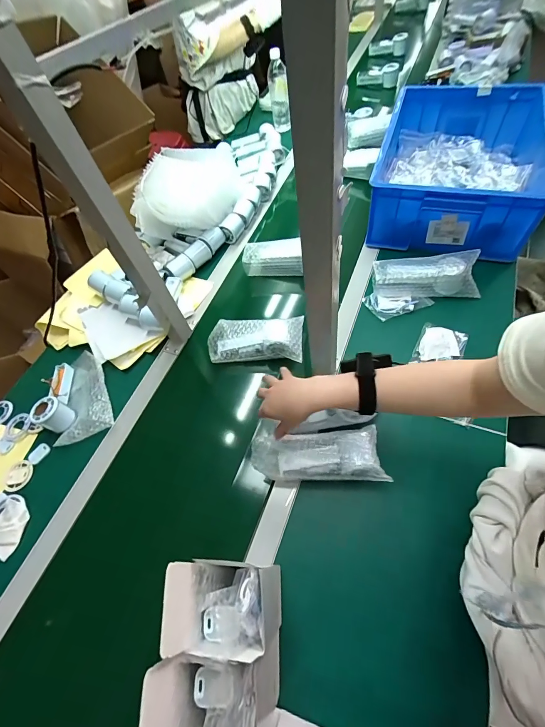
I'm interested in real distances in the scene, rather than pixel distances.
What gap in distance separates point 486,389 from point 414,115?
764mm

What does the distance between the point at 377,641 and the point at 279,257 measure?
0.714 meters

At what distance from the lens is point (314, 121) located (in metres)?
0.271

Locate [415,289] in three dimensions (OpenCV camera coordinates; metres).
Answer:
(0.299, -0.155, 0.690)

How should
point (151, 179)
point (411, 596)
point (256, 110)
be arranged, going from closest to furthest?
point (411, 596) < point (151, 179) < point (256, 110)

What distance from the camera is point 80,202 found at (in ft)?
1.527

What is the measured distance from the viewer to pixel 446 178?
753 mm

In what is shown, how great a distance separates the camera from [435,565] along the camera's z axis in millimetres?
494

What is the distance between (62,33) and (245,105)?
2.021 feet

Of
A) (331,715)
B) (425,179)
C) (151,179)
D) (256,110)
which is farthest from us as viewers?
(256,110)

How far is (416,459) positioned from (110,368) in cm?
62.5

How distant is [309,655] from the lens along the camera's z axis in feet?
1.474

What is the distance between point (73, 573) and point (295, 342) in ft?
1.952

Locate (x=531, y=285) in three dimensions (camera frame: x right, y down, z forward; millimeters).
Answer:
(960, -291, 1226)

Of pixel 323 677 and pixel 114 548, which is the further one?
pixel 114 548

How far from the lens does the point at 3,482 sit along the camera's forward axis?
2.052ft

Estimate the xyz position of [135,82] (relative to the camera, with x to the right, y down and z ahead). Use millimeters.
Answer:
(-749, -1532, 1801)

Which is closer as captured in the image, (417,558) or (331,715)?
(331,715)

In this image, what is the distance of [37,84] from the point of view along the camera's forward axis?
0.360 metres

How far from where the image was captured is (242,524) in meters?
0.759

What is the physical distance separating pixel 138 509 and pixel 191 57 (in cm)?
128.9

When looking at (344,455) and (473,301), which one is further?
(473,301)

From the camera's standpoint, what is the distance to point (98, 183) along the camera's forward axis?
453 mm
